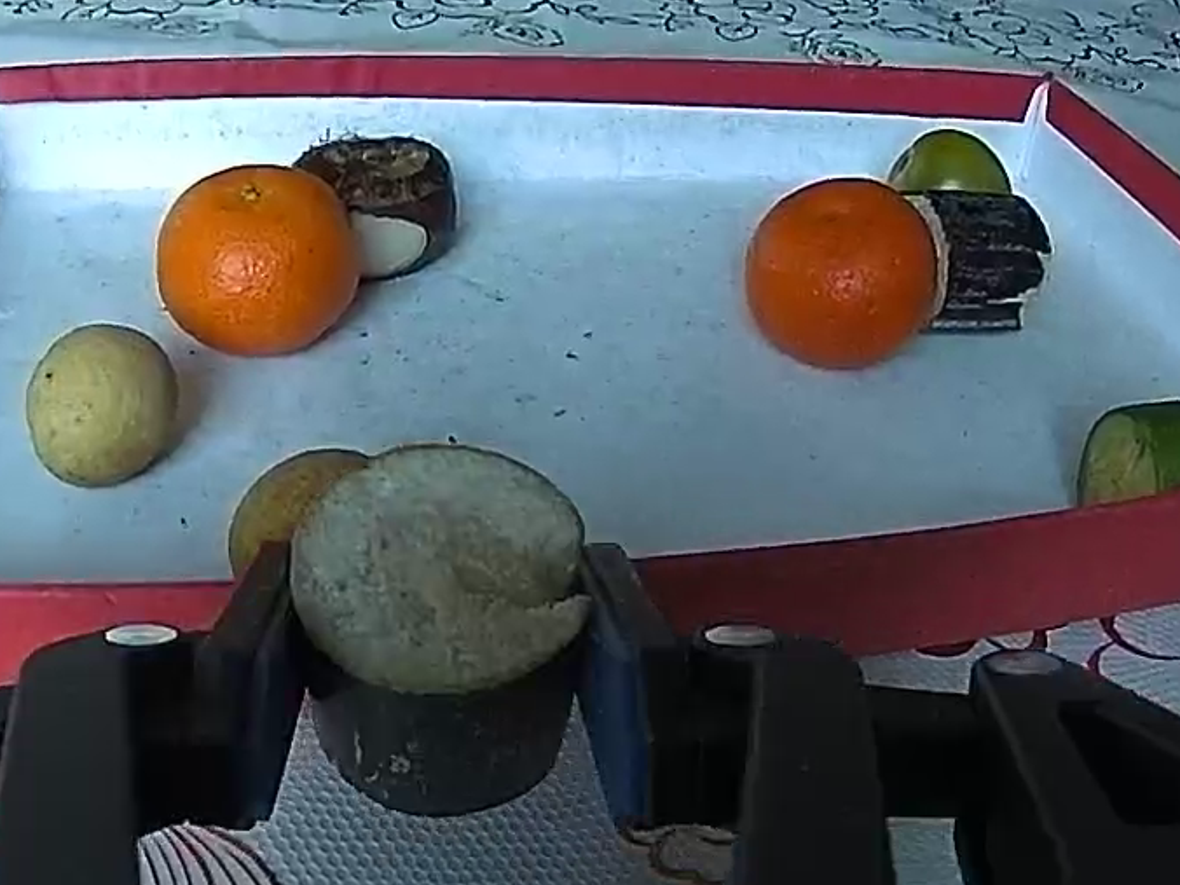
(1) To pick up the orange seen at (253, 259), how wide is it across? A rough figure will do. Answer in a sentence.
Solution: The orange seen at (253, 259) has a width of 4 centimetres.
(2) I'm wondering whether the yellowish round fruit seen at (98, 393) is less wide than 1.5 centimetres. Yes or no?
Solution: No
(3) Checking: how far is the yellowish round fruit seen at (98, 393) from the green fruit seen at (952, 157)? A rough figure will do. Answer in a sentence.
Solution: The direct distance between the yellowish round fruit seen at (98, 393) and the green fruit seen at (952, 157) works out to 22 centimetres.
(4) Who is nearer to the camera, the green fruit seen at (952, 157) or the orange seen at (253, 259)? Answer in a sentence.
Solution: Weighing the green fruit seen at (952, 157) against the orange seen at (253, 259) for camera distance, the nearer is the orange.
